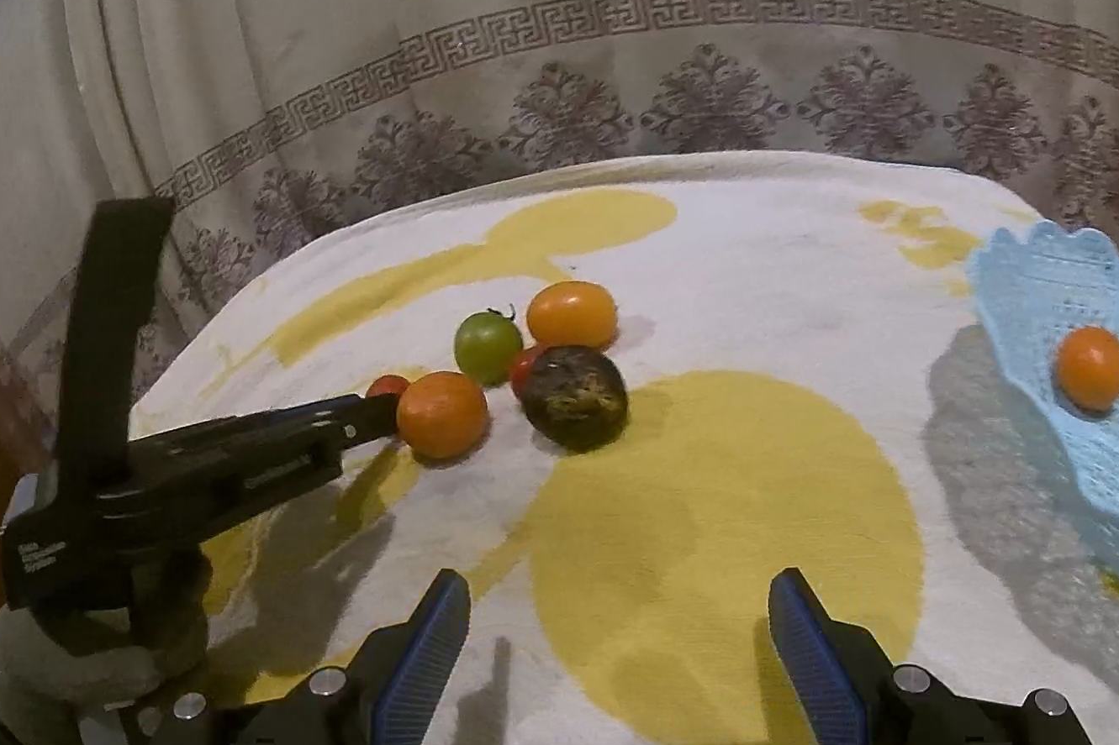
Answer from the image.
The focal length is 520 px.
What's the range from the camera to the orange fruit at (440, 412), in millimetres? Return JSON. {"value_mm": 198}
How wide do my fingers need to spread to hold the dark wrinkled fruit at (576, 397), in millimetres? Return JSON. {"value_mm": 43}
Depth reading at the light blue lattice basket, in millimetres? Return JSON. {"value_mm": 164}
